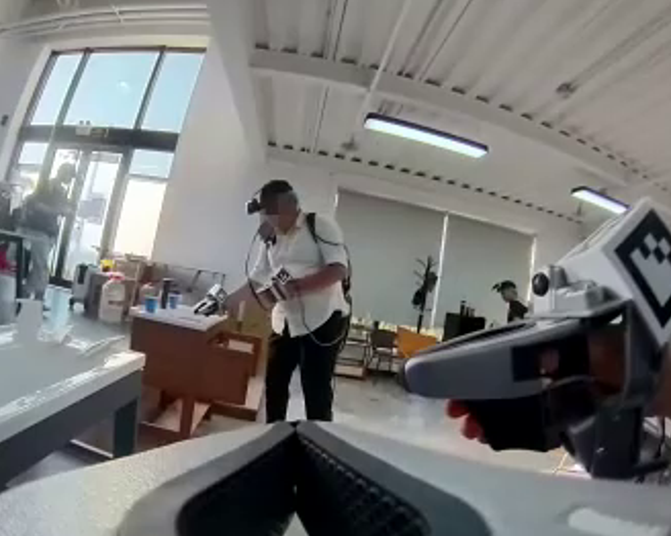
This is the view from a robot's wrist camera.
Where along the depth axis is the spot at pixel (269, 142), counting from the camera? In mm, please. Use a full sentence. The distance from the camera to the spot at pixel (269, 142) is 4017 mm.
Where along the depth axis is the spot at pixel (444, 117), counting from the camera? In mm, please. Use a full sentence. The distance from the camera to the spot at pixel (444, 117) is 2901 mm.
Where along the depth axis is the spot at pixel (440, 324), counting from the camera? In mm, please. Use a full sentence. The distance from the camera to the spot at pixel (440, 324) is 4530 mm.
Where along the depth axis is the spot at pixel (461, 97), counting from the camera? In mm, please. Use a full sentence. The distance from the camera to the spot at pixel (461, 97) is 2430 mm.
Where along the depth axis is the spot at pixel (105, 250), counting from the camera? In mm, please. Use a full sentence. The distance from the camera to the spot at pixel (105, 250) is 3926 mm.
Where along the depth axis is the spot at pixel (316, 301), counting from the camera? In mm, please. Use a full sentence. The distance from the camera to the spot at pixel (316, 301) is 1584 mm.
